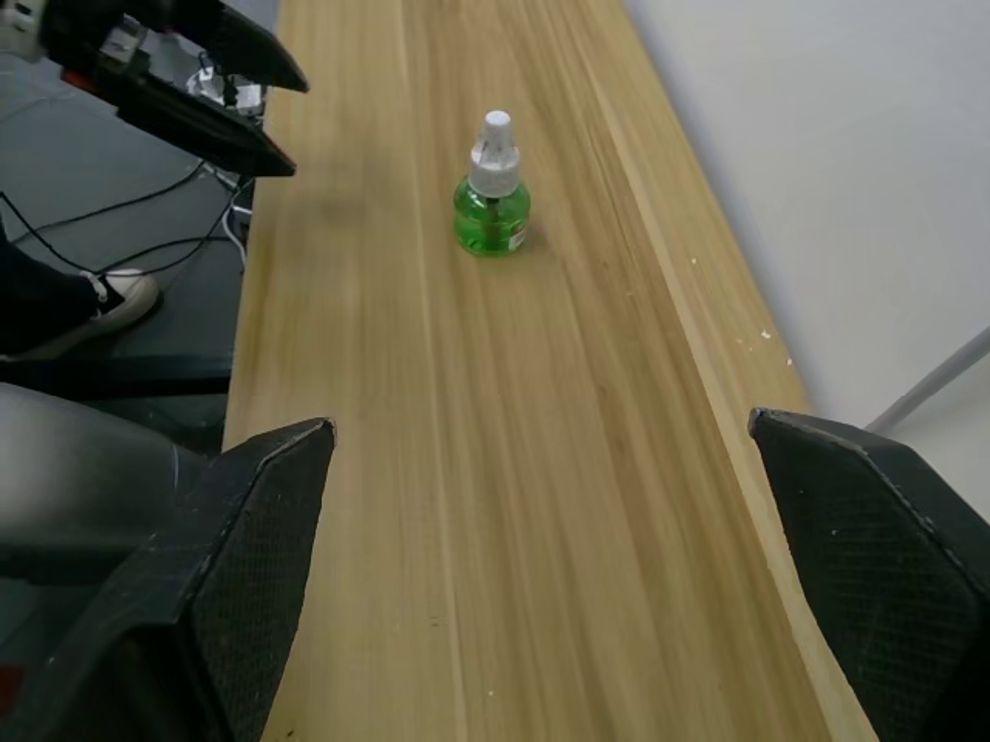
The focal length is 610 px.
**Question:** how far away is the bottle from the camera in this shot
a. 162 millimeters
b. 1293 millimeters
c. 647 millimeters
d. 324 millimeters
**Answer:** d

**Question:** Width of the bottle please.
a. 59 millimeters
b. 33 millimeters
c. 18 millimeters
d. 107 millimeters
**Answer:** b

